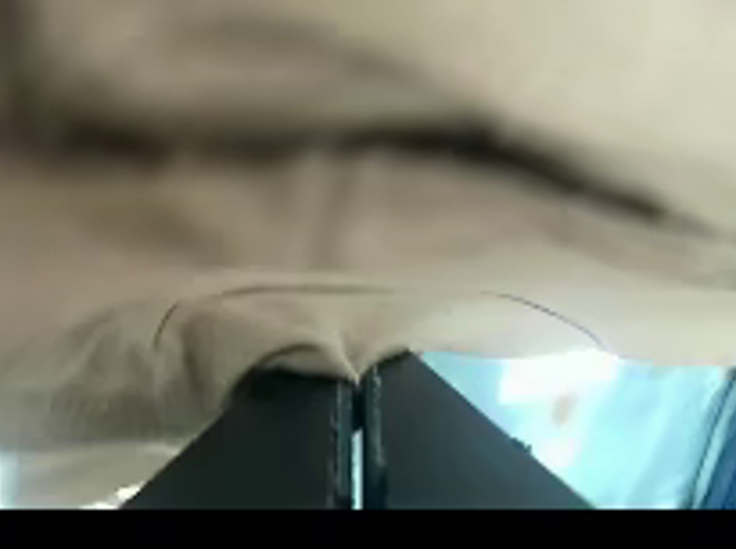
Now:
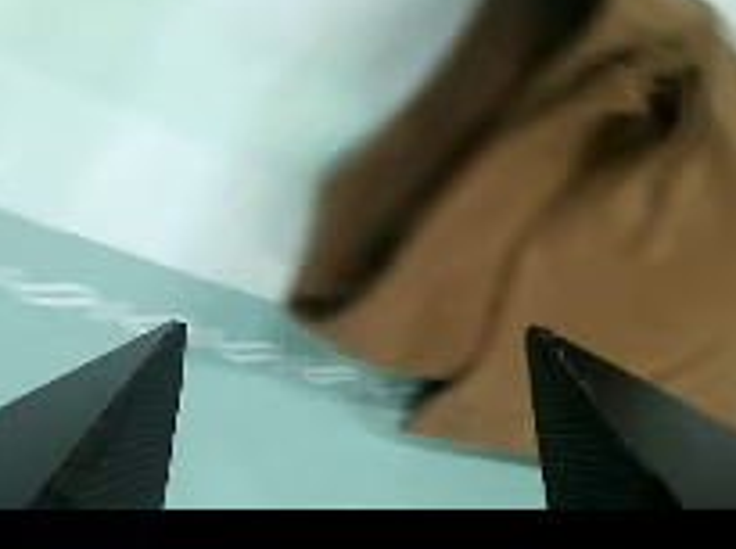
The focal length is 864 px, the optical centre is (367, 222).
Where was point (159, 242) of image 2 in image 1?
out of view
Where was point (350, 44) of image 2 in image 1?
out of view
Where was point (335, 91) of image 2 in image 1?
out of view
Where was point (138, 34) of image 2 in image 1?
out of view
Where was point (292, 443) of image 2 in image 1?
out of view
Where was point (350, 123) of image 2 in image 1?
out of view
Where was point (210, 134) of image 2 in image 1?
out of view
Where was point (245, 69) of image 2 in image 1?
out of view
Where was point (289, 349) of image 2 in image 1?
out of view
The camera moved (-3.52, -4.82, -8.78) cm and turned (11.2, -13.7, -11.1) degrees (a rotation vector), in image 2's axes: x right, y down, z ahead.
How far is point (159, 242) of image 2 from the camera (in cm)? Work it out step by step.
In image 1: out of view, so can't triangulate
Estimated depth ~ 26.5 cm
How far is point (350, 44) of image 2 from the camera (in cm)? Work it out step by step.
In image 1: out of view, so can't triangulate
Estimated depth ~ 27.3 cm
